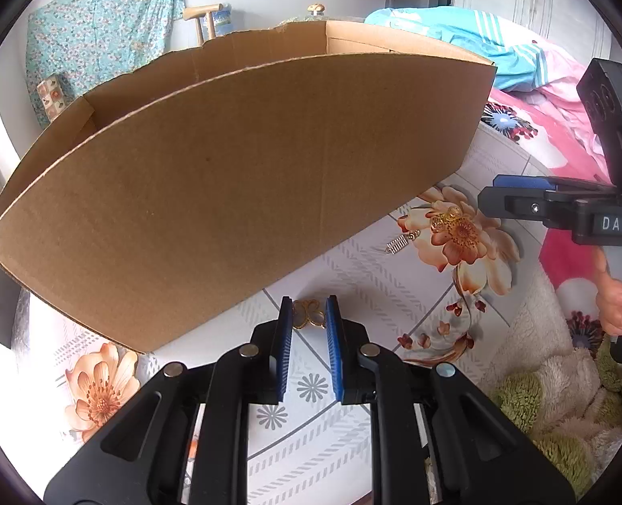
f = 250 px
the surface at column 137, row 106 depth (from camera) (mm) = 169
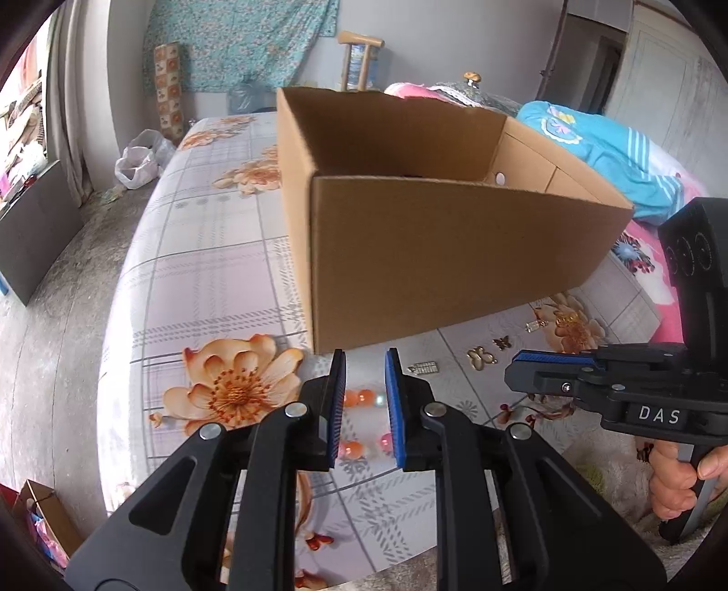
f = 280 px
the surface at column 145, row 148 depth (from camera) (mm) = 1008
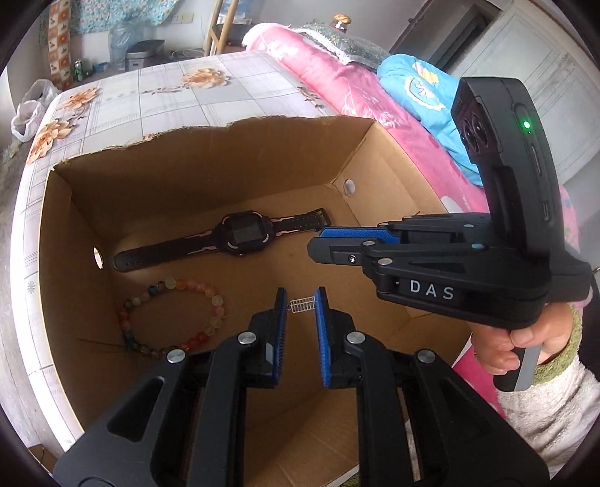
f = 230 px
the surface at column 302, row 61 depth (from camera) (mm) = 463
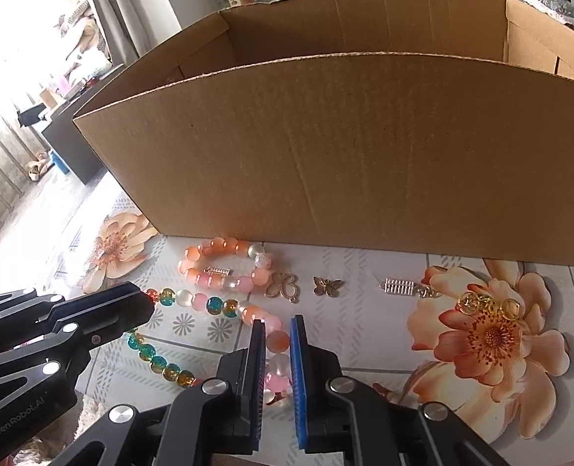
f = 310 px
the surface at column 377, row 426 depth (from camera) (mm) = 61
